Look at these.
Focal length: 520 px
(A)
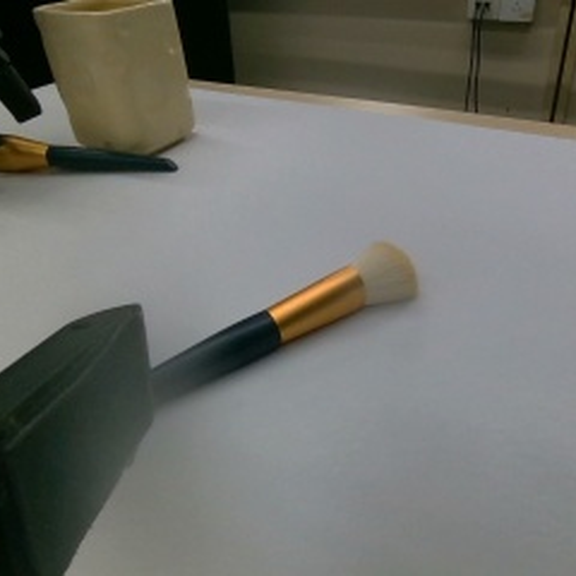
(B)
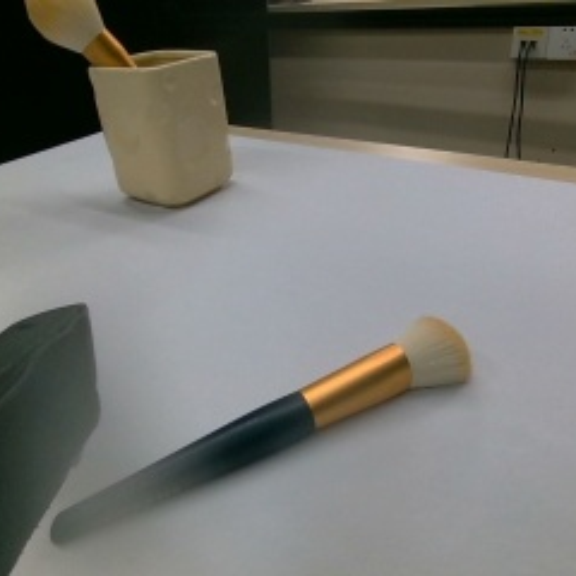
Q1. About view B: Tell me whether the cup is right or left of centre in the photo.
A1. left

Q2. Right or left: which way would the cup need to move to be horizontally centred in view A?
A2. right

